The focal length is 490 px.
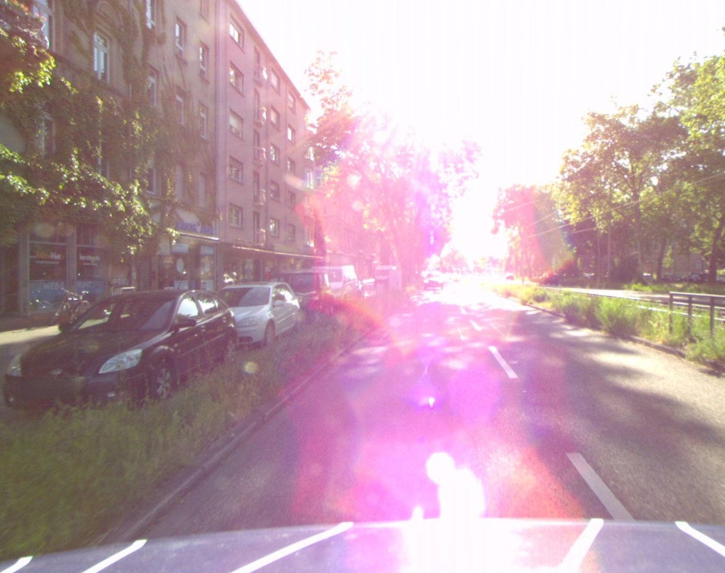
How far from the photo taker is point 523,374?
811cm

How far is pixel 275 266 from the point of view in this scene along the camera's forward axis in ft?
129

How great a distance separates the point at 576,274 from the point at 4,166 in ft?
246

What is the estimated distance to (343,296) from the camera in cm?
2095

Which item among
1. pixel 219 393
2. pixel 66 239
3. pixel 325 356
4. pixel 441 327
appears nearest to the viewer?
pixel 219 393

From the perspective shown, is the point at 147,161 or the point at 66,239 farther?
the point at 147,161

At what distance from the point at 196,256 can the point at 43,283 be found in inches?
298

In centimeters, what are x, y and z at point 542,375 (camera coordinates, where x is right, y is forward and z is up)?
(315, 800, -152)

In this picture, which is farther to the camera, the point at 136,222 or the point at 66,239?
the point at 136,222

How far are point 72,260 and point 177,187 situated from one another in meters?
8.00

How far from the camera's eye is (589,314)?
40.7ft

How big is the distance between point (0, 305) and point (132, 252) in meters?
5.21

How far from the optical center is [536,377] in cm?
782

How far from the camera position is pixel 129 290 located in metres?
20.4

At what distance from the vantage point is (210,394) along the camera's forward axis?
19.1 ft

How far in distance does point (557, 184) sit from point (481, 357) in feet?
132

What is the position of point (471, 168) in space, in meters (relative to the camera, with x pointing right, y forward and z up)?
(9.10, 38.17, 9.50)

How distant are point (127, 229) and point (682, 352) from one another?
63.3ft

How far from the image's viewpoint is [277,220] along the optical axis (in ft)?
129

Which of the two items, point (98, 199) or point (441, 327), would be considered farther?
point (98, 199)

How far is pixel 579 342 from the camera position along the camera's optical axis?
11.3 m

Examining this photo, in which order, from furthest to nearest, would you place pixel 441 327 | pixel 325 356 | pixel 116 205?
pixel 116 205 > pixel 441 327 > pixel 325 356

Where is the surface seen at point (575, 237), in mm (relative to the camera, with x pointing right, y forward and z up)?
(31843, 67745, 7251)
